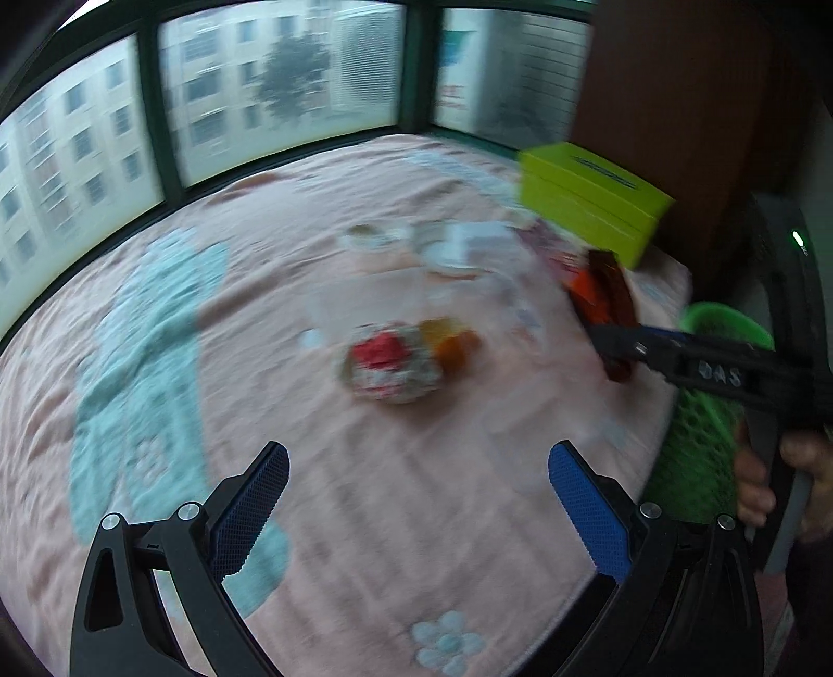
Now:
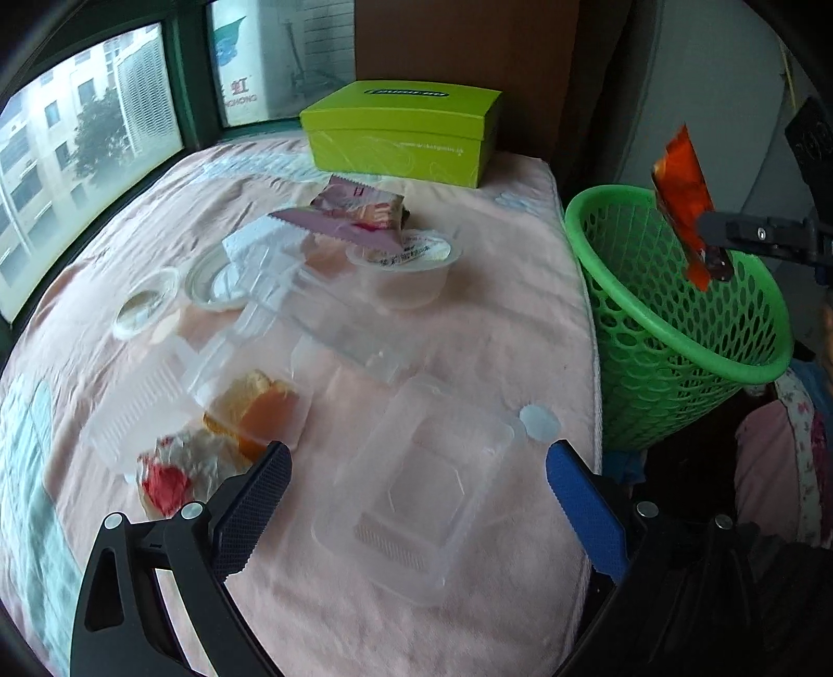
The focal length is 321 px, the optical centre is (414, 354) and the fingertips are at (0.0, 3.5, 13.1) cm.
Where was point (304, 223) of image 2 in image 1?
[530, 244]
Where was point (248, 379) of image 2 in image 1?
[448, 321]
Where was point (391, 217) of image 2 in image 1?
[577, 266]
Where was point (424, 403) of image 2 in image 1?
[555, 388]
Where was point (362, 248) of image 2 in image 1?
[556, 277]
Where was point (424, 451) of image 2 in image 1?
[546, 414]
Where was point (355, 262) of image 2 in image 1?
[546, 283]
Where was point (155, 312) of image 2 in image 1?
[386, 245]
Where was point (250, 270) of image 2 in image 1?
[473, 256]
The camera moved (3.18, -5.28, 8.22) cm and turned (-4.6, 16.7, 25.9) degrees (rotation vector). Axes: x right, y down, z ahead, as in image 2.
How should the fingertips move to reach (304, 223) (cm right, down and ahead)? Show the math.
Same point in image 1: (530, 244)
Lens distortion: too large to triangulate
Estimated depth ≈ 15.8 cm
Right of the camera ≈ -6.0 cm
Down from the camera ≈ -7.2 cm
From the fingertips = (right, down, depth) - fingertips = (-6.0, -7.2, 15.8) - (0.0, 3.5, 13.1) = (-6.0, -10.7, 2.7) cm
Would the fingertips close on that exact spot? no
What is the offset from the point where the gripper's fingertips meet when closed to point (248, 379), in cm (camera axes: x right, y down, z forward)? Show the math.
Same point in image 1: (448, 321)
Lens distortion: too large to triangulate
Estimated depth ≈ 15.5 cm
Right of the camera ≈ -8.9 cm
Down from the camera ≈ 1.3 cm
From the fingertips = (right, down, depth) - fingertips = (-8.9, 1.3, 15.5) - (0.0, 3.5, 13.1) = (-8.9, -2.2, 2.4) cm
Would the fingertips close on that exact spot? no
